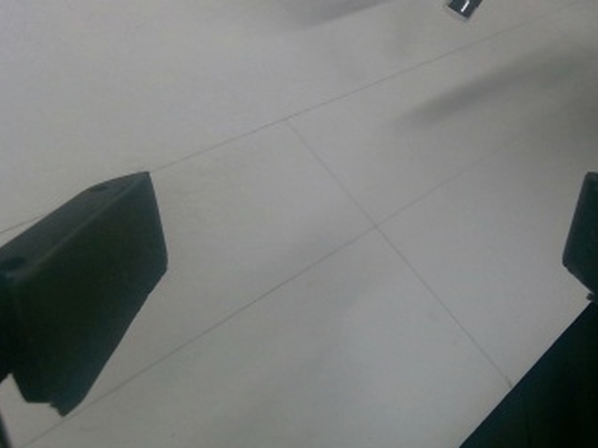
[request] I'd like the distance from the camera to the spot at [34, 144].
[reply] around 23.1 centimetres
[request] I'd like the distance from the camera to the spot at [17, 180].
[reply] around 21.9 centimetres
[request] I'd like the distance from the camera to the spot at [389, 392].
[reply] around 18.5 centimetres
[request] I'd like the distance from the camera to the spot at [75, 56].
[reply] around 26.7 centimetres
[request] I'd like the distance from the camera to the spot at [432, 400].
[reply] around 18.5 centimetres
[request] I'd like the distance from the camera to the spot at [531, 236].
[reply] around 24.0 centimetres
